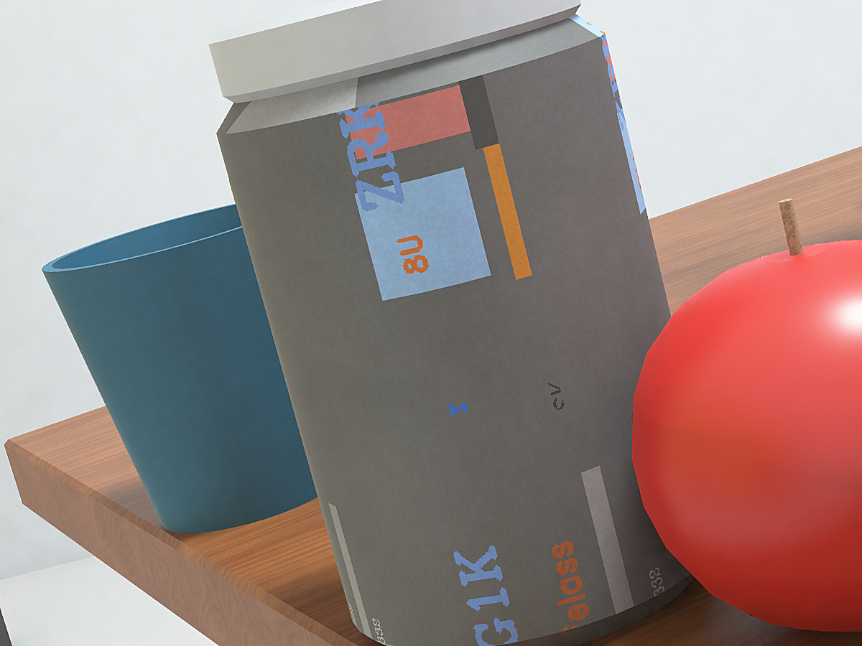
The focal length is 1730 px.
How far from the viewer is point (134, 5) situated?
2667 mm

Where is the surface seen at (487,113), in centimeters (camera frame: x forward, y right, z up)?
(32.7, 1.1, 4.0)

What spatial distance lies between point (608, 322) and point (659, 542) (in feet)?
0.154

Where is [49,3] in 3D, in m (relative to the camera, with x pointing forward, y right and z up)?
(2.664, -0.586, 0.490)

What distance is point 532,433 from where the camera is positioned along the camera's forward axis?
0.337m

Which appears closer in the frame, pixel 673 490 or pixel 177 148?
pixel 673 490

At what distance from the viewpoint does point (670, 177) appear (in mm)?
2734

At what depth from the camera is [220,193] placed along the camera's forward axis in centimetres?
272.5

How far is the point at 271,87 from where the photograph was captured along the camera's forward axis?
33.7 cm

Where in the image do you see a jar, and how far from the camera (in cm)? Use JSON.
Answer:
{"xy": [456, 308], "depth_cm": 33.2}

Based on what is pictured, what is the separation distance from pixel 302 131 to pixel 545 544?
0.307 feet

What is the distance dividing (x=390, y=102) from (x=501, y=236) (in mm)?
33

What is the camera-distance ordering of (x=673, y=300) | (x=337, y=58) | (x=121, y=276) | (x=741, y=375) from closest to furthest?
1. (x=741, y=375)
2. (x=337, y=58)
3. (x=121, y=276)
4. (x=673, y=300)

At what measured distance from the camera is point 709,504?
30.3 cm

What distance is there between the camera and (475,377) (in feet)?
1.098

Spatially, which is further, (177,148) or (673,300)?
(177,148)

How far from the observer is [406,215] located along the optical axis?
32.9cm
